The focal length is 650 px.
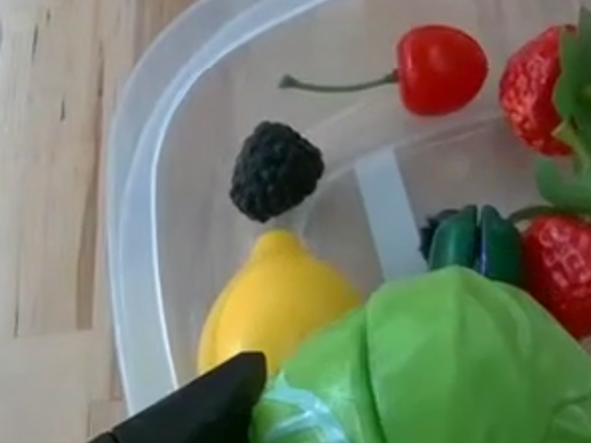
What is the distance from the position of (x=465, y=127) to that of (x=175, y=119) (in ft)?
0.30

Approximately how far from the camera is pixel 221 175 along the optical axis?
203 millimetres

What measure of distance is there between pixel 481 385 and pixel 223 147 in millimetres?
143

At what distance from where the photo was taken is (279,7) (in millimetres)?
215

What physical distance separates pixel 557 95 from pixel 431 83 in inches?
1.44

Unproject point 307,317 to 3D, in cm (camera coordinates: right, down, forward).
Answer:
(0.3, 2.0, 13.3)

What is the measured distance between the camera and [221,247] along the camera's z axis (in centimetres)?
19.6

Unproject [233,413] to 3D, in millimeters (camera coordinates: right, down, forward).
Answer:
(-8, 25, 86)

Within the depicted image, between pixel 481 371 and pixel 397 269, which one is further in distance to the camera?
pixel 397 269

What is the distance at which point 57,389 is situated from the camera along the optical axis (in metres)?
0.20

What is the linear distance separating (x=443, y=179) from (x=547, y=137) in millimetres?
33

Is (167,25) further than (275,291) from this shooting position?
Yes

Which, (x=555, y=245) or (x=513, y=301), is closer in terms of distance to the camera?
(x=513, y=301)

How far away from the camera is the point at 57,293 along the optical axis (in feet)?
0.67

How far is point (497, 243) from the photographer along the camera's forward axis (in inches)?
5.55

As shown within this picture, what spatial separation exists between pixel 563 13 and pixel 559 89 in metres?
0.06

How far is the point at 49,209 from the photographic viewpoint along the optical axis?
0.702ft

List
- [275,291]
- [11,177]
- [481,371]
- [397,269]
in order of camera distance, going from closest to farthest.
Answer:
[481,371] < [275,291] < [397,269] < [11,177]

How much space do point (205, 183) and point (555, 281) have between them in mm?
109

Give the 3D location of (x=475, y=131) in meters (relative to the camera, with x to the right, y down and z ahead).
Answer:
(0.052, -0.026, 0.183)

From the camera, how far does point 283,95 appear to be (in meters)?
0.20

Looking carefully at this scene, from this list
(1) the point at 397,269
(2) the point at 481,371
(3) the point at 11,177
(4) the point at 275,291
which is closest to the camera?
(2) the point at 481,371

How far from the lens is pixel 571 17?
7.49 inches
